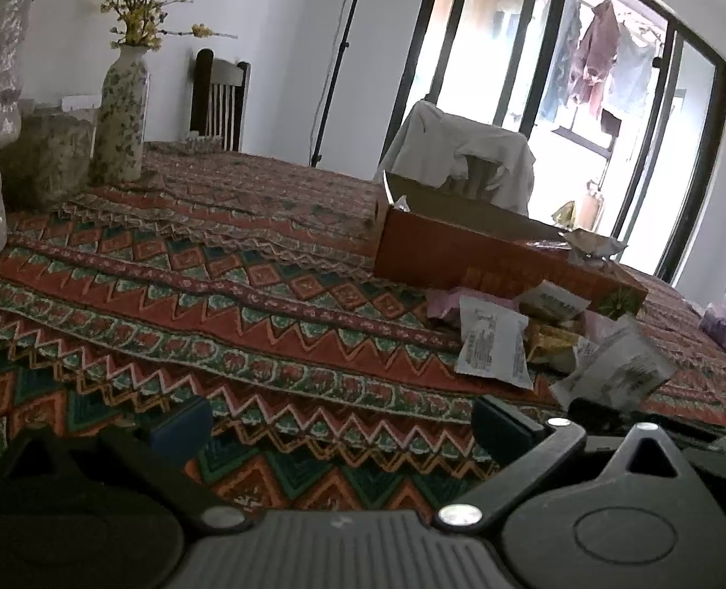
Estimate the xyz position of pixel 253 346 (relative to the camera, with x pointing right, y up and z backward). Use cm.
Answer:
(-6.8, -3.2, -24.7)

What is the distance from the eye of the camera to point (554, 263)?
38.1 centimetres

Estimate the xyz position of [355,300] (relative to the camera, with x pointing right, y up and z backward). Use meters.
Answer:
(-0.006, -0.005, -0.339)

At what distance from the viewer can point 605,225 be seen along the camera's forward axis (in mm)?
3585

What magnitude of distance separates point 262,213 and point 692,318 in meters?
0.888

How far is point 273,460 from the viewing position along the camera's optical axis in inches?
6.89

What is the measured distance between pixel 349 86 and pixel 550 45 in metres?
1.216

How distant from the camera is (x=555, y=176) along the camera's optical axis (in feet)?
11.980

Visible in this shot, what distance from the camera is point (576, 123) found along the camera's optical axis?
3405mm

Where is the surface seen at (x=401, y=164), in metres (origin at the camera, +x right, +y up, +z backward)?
(0.135, 0.447, -1.353)

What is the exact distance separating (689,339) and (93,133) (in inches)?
37.16

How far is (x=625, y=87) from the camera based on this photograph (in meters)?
2.490

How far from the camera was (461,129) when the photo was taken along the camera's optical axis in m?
1.308

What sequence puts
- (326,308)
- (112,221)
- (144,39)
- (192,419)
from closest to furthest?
(192,419)
(326,308)
(112,221)
(144,39)

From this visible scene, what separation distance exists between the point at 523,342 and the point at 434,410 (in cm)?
13.3

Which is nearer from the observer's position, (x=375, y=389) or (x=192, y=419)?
(x=192, y=419)

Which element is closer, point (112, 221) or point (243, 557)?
point (243, 557)

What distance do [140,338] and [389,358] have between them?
0.163 meters

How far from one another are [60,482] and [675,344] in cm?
69.0

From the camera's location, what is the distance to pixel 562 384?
25.8 cm

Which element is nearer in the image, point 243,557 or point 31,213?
point 243,557

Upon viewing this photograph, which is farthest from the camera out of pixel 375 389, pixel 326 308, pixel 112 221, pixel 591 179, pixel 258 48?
pixel 591 179

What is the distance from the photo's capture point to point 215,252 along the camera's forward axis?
1.139ft
